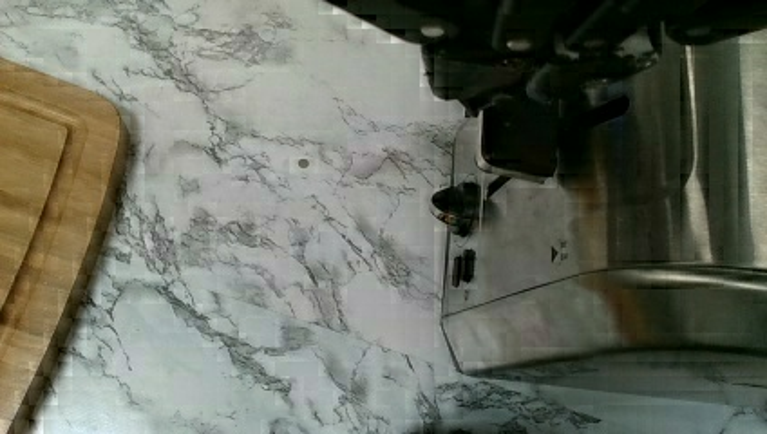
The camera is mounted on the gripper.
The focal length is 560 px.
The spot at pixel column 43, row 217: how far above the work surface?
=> 1.8 centimetres
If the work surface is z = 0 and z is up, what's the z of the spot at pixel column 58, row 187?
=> 1.8 centimetres
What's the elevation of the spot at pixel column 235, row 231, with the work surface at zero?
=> 0.0 centimetres
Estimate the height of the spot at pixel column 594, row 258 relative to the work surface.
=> 15.8 centimetres
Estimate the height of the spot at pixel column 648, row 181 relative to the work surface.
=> 17.2 centimetres
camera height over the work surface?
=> 31.2 centimetres
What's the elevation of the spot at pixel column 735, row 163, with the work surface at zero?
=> 18.4 centimetres
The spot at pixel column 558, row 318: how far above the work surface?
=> 13.6 centimetres
